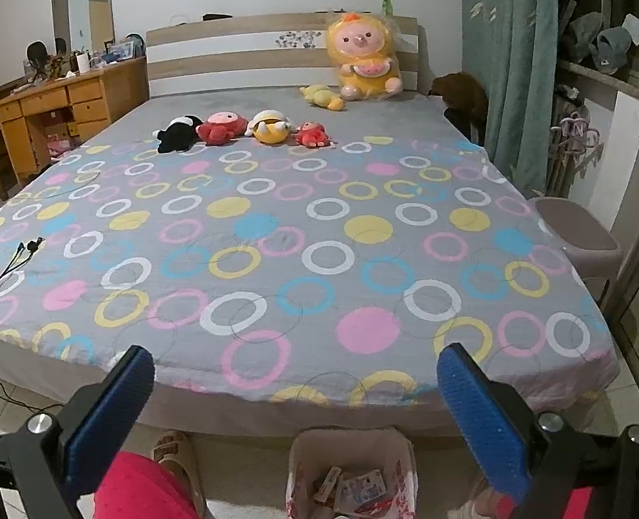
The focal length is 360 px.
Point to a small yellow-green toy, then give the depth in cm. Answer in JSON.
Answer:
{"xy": [322, 97], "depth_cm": 166.3}

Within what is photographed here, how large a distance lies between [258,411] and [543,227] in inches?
31.25

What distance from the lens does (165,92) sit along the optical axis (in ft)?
6.821

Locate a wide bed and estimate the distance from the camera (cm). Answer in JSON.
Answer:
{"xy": [299, 263], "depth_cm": 70.6}

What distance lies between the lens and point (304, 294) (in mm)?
636

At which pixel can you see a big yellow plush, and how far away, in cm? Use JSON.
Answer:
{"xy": [360, 59], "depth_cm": 169.7}

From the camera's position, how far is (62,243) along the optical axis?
29.70 inches

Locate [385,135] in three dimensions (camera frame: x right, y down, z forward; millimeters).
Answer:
(265, -486, 1338)

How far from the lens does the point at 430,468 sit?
0.757 meters

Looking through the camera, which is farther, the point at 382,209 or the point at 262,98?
the point at 262,98

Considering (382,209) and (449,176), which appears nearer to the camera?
(382,209)

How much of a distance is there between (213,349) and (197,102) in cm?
179.3

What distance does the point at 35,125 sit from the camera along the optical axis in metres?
1.846

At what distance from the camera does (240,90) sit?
2049mm

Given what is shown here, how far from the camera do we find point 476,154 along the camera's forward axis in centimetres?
116.1

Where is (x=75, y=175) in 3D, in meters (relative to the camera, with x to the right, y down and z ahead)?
(-0.932, -0.319, 1.115)

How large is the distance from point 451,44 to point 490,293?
195.8cm

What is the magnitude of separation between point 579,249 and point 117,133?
1.921 metres

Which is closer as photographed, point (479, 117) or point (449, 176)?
point (449, 176)

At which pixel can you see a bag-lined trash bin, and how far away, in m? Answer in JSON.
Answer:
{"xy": [351, 491], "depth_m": 0.671}

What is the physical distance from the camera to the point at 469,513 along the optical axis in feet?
2.066

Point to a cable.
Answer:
[6,263]
